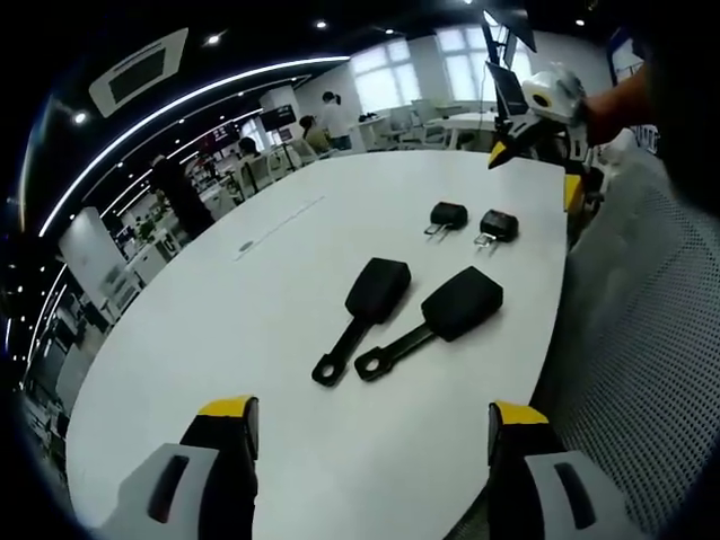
From where this photo was taken, how far away is the spot at pixel (449, 221) (m)?
0.337 m
From where this photo was taken, how far away is the spot at pixel (332, 164) (m)?
0.885 m
From where this photo was taken, how far away is the spot at pixel (242, 343) (m)?
0.280 m
From where this photo was taken, how far away is the spot at pixel (550, 406) (m)?
0.134 m
From where this photo was taken, how far away is the spot at pixel (467, 104) (m)?
2.756 m
From where this photo was taken, how far away is the spot at pixel (313, 466) (m)?
0.149 m
how far between the spot at pixel (449, 221) and the spot at pixel (313, 466)
Measure in m.
0.350 m
How far is it from the spot at pixel (242, 343) over to the spot at pixel (467, 104) (m)?
4.051 m
